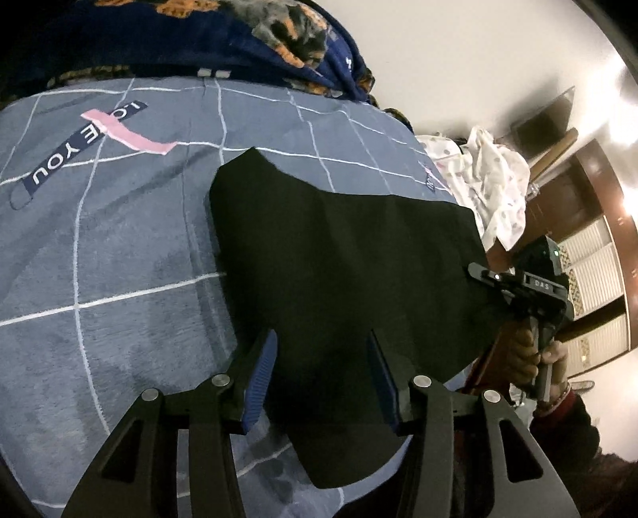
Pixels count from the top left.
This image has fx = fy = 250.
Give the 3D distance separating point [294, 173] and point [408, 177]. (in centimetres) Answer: roughly 27.8 cm
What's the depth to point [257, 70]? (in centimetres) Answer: roughly 25.6 cm
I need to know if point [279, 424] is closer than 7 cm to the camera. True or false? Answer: false
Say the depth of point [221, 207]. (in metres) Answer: roughly 0.160 m
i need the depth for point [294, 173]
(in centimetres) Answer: roughly 24.0 cm
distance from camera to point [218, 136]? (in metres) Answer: roughly 0.200 m
